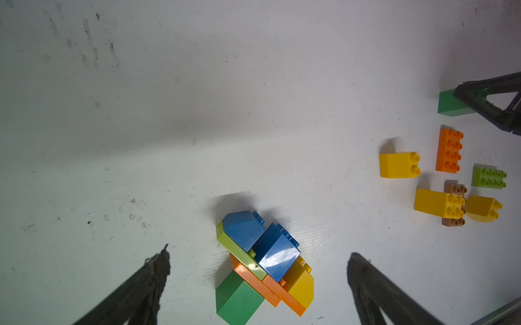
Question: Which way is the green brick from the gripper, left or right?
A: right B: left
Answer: A

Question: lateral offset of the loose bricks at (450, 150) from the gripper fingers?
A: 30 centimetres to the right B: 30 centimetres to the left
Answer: A

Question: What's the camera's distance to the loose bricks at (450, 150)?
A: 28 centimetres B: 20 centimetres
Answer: A

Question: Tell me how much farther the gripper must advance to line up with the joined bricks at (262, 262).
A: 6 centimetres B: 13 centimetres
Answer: A

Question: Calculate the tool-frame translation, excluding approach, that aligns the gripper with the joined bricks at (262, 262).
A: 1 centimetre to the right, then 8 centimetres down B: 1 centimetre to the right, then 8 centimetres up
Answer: A

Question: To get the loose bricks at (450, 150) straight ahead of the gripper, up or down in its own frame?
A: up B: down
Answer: B

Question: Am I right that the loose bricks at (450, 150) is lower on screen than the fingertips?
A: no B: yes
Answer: A

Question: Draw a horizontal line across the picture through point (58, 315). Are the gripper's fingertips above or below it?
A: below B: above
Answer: B

